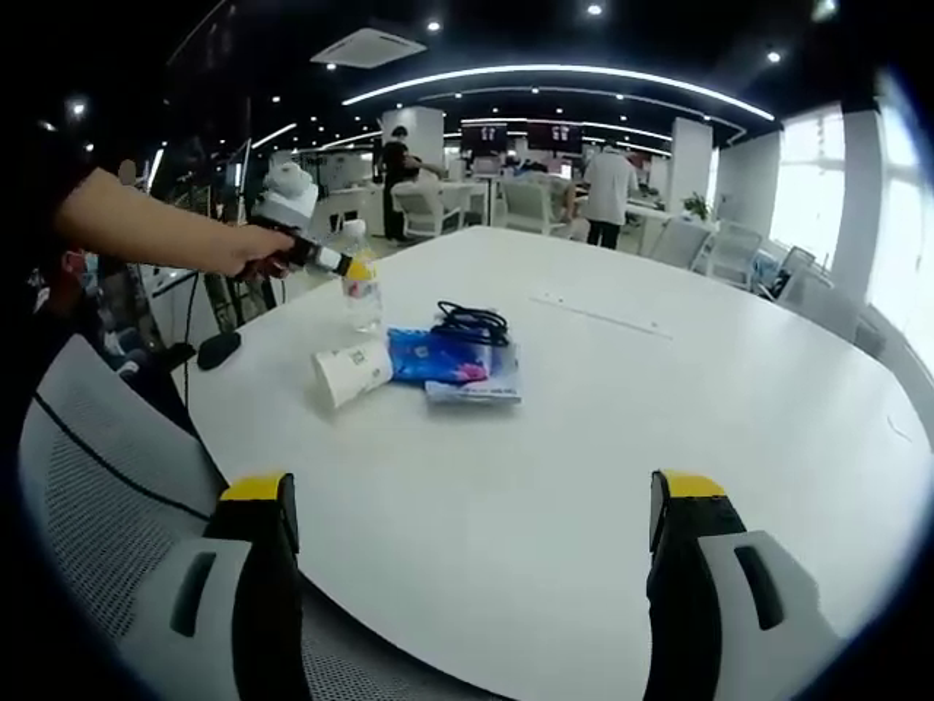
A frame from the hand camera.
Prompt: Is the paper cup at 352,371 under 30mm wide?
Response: No

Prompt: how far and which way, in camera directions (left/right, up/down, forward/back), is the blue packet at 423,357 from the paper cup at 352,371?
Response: Right by 69mm, up by 14mm and forward by 73mm

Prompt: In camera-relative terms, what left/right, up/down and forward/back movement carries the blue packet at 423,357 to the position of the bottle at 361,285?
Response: Left by 104mm, up by 104mm and forward by 43mm

